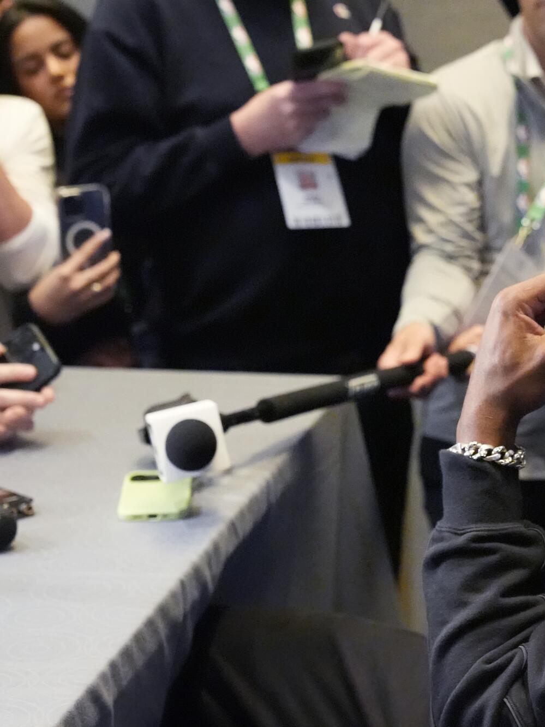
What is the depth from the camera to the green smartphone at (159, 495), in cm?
327.0
